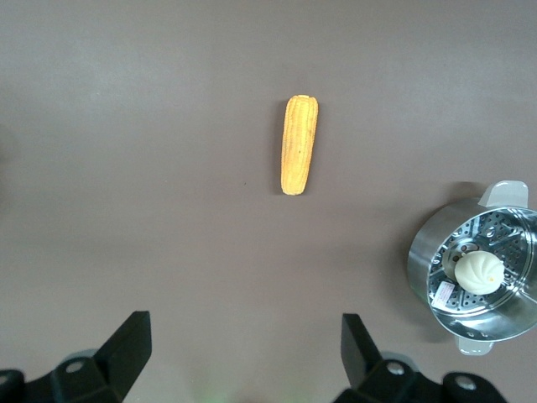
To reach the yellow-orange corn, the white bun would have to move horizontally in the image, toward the left.
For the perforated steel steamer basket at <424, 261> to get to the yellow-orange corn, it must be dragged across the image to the left.
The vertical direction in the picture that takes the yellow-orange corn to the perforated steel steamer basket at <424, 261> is down.
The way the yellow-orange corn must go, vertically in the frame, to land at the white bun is down.
